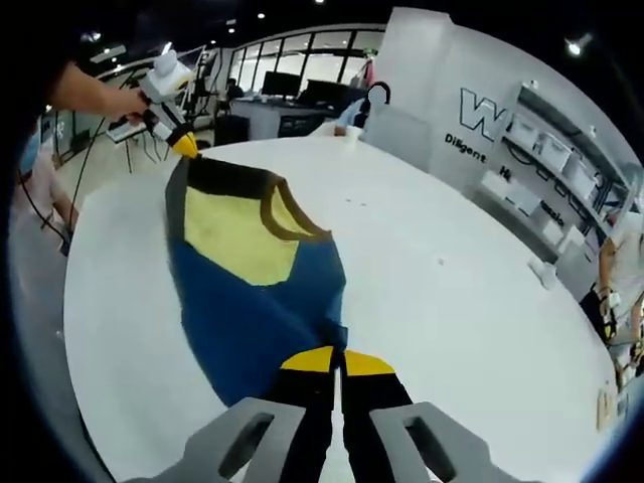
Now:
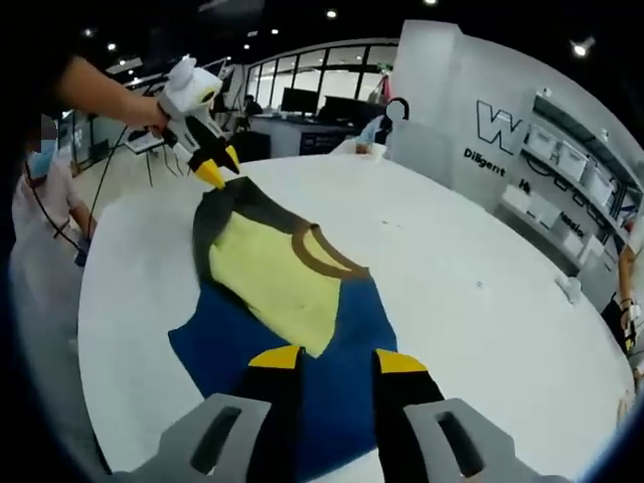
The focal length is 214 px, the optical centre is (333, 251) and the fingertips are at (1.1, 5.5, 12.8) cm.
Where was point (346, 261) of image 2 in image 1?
[308, 223]
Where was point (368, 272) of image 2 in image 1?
[331, 235]
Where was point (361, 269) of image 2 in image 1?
[323, 232]
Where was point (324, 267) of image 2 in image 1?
[286, 232]
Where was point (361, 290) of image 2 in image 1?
[320, 251]
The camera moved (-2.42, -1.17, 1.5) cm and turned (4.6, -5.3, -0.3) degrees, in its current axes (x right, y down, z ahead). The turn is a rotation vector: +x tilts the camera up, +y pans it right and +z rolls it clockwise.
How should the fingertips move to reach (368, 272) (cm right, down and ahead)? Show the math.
Match in image 1: (331, 235)
Lens distortion: too large to triangulate
Depth by eye: about 29.7 cm
Right of the camera = (x - centre x) * depth / focal length = (368 - 333) * 29.7 / 214 = 4.9 cm
Down from the camera = (y - centre y) * depth / focal length = (272 - 251) * 29.7 / 214 = 2.9 cm
From the fingertips = (right, down, depth) - fingertips = (4.9, 2.9, 29.7) - (1.1, 5.5, 12.8) = (3.8, -2.6, 16.9) cm
Between the fingers? no
